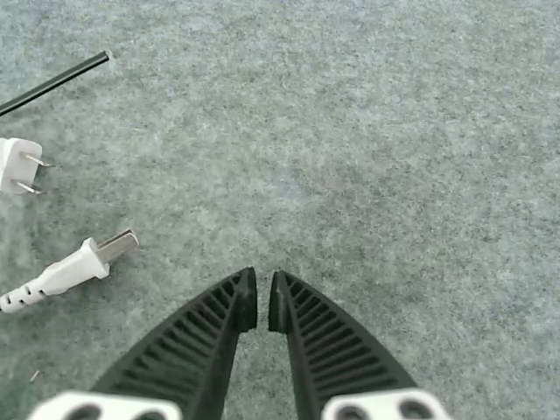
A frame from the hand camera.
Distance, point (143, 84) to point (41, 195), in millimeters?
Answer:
Around 81mm
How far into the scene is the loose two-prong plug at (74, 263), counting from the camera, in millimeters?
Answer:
Around 151mm
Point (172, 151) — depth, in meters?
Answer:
Around 0.204m
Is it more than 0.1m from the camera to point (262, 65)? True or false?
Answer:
True
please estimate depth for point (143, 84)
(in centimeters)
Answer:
Around 22.2cm
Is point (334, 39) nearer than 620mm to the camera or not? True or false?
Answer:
True
